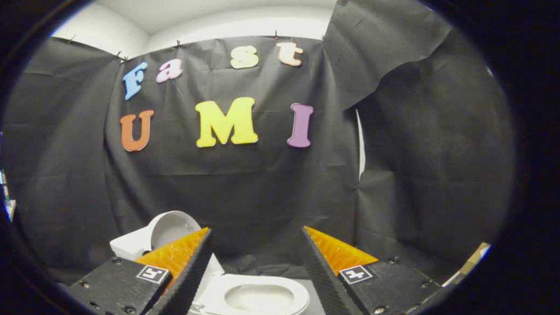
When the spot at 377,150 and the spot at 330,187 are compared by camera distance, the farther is the spot at 330,187.
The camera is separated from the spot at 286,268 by one hundred seven centimetres.
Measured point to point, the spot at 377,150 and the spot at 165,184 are one hundred thirty centimetres apart.
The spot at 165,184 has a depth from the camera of ninety-seven centimetres.
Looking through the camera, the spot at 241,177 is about one hundred three centimetres away.
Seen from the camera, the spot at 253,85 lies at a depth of one hundred three centimetres.
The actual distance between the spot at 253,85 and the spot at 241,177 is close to sixty-seven centimetres.
